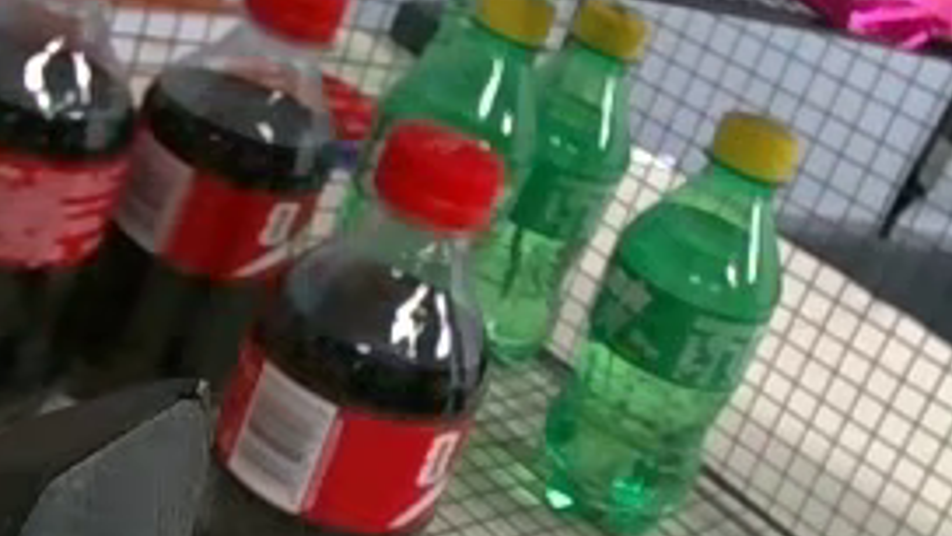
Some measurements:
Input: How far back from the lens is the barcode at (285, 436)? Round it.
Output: The estimated depth of the barcode at (285, 436) from the camera is 13in.
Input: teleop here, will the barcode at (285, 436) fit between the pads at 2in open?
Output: Yes.
